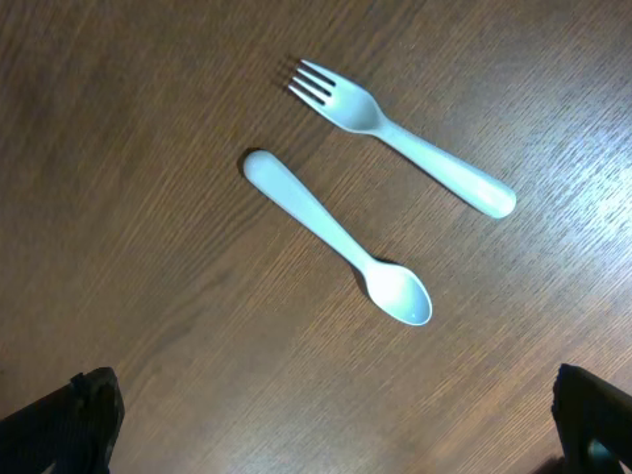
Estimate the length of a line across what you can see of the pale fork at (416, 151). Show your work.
Real size ~ 15.8 cm
Endpoints: (297, 72), (508, 212)
Size in pixels = sqrt((508 - 297)**2 + (212 - 72)**2) = 253 px
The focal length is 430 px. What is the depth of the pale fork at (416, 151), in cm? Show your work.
Distance from the camera = focal length * real size / size in pixels = 430 * 15.8 / 253 = 26.9 cm
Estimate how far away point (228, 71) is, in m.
0.248
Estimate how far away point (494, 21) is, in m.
0.242
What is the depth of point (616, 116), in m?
0.261
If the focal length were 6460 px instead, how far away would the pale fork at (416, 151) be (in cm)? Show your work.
Distance from the camera = focal length * real size / size in pixels = 6460 * 15.8 / 253 = 403.4 cm
